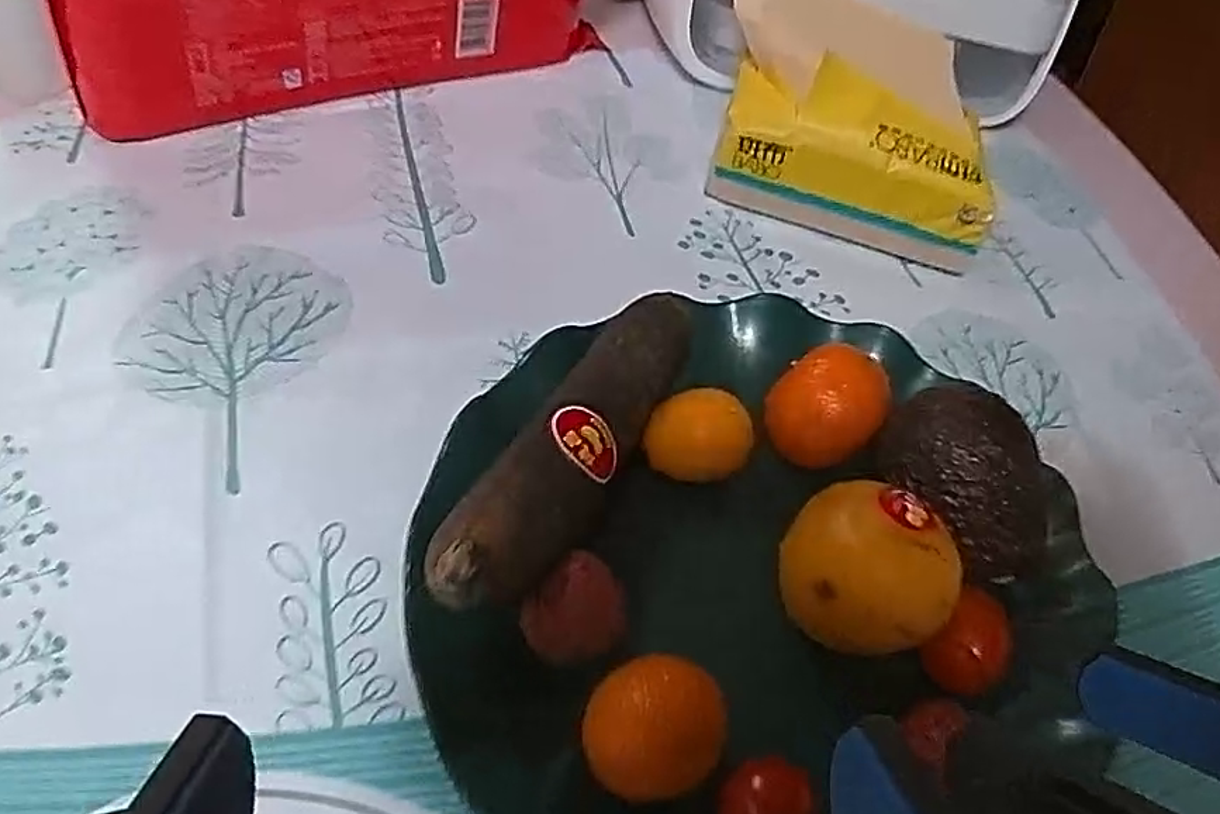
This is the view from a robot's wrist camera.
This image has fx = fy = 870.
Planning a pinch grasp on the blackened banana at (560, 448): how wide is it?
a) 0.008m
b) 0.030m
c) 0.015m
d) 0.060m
b)

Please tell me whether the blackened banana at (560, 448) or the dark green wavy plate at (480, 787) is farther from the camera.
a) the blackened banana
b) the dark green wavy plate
a)

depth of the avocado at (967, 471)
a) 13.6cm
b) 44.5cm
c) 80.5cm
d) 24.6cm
d)

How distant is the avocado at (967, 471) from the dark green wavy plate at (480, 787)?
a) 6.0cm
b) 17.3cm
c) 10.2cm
b)

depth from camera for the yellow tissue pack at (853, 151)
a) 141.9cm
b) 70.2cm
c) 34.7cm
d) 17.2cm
c)

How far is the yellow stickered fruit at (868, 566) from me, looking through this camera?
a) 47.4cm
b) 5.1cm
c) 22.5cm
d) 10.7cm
c)

